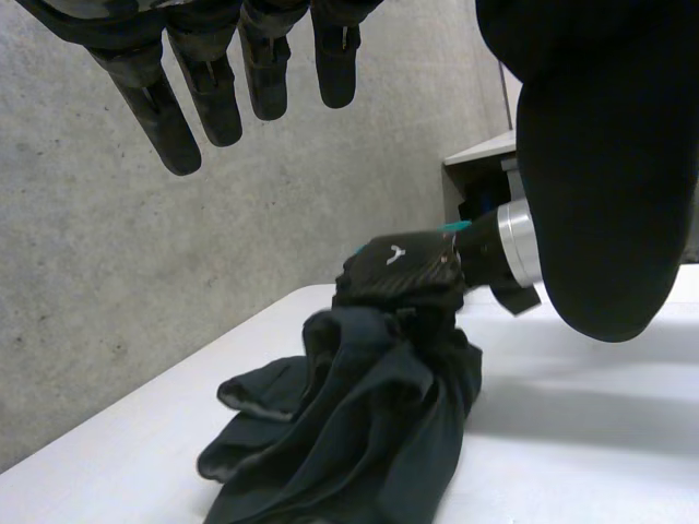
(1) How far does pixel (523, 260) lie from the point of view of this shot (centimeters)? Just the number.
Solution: 32.5
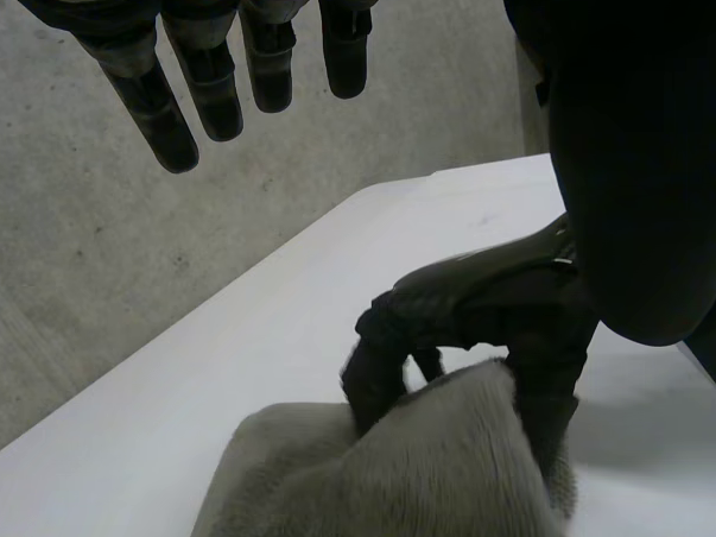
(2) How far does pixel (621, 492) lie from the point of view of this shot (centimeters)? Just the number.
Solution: 23.5
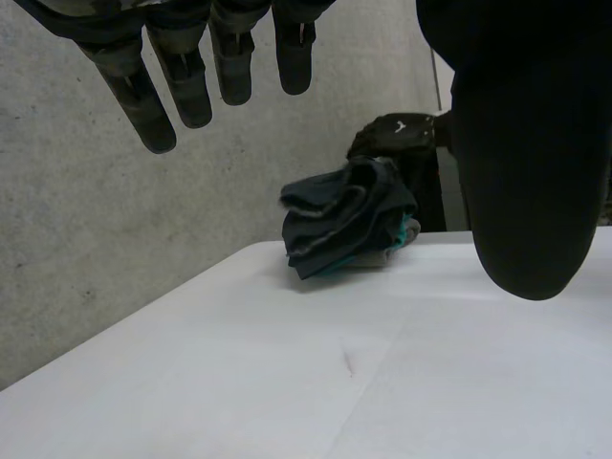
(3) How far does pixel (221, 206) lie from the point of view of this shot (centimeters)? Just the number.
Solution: 94.5
